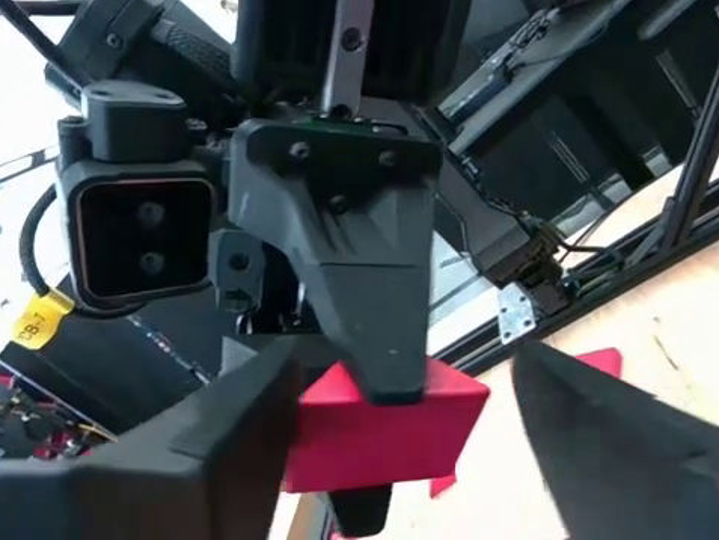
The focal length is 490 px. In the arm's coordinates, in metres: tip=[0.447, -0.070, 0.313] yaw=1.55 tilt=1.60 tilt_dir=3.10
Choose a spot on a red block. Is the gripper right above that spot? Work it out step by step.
Red block: at (367, 444)
Going straight down, the gripper lands at: (408, 358)
Offset right in the picture ≈ -0.016 m
Offset up in the picture ≈ -0.012 m
Picture right, in the arm's axes = (cos(yaw), sin(yaw)) = (cos(1.55), sin(1.55)) = (0.021, 1.000)
Picture up, in the arm's axes = (-sin(yaw), cos(yaw)) = (-1.000, 0.021)
Move = offset right · picture right + offset up · picture up = -0.016 · (0.021, 1.000) + (-0.012) · (-1.000, 0.021) = (0.012, -0.016) m
Target = tip + move = (0.447, -0.070) + (0.012, -0.016) = (0.459, -0.086) m
Length of the move = √(0.012² + (-0.016)²) = 0.02000 m
Lined up (within 0.02 m)? 0.02000 ≥ 0.02, so no
